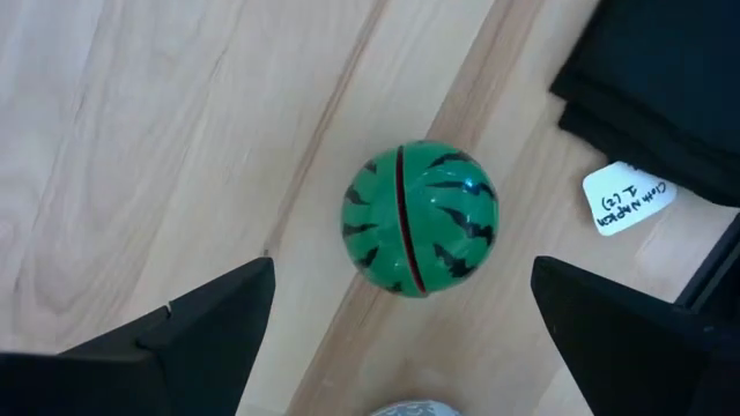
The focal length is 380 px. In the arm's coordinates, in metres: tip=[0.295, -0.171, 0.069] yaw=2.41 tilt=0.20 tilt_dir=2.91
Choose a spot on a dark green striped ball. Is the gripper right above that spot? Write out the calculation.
Dark green striped ball: at (419, 220)
Where the gripper would land: (394, 257)
Offset right in the image: about 0.008 m
Offset up in the image: about 0.014 m
Image right, in the arm's axes = (cos(yaw), sin(yaw)) = (cos(2.41), sin(2.41)) = (-0.744, 0.668)
Image up, in the arm's axes = (-sin(yaw), cos(yaw)) = (-0.668, -0.744)
Move = offset right * image right + offset up * image up = 0.008 * (-0.744, 0.668) + 0.014 * (-0.668, -0.744) = (-0.015, -0.005) m
Goal = tip + move = (0.295, -0.171) + (-0.015, -0.005) = (0.280, -0.176) m
Length of the move = sqrt((-0.015)^2 + (-0.005)^2) = 0.016 m
Lined up (within 0.02 m)? 0.016 < 0.02, so yes
